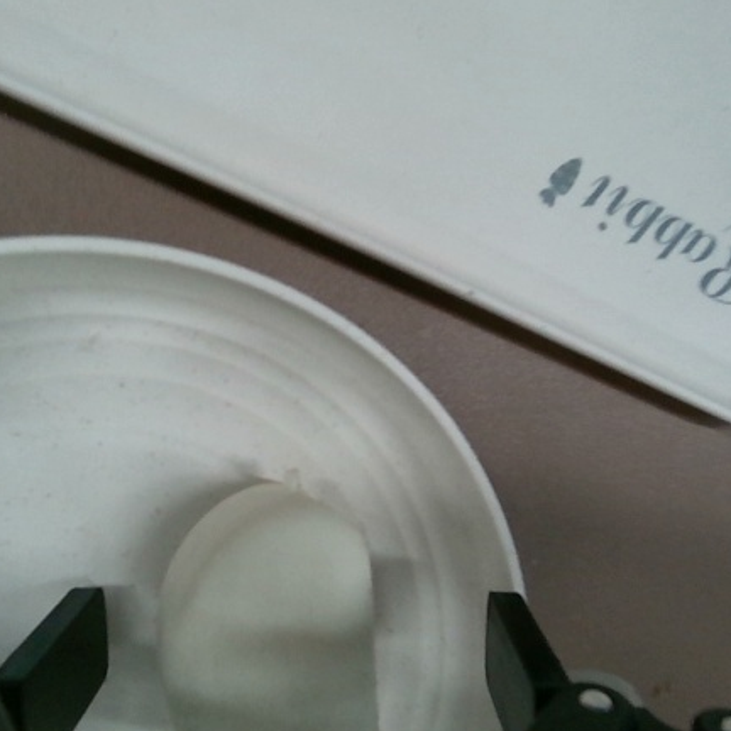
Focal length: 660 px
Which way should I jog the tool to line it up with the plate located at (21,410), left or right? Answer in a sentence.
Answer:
The plate located at (21,410) is positioned to the gripper's left.
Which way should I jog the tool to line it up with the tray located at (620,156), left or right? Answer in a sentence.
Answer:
The tray located at (620,156) is positioned to the gripper's right.
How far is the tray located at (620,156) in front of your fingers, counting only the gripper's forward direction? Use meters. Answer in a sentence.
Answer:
The axial distance from the jaws to the tray located at (620,156) is 0.027 m.
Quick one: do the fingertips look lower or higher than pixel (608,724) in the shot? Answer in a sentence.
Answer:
The fingertips are higher in the shot.
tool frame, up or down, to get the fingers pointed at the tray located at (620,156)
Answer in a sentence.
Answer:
In the end effector's frame, the vertical direction toward the tray located at (620,156) is up.
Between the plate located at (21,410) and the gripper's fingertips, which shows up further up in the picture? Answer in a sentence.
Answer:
In the picture, the plate located at (21,410) appears further up.
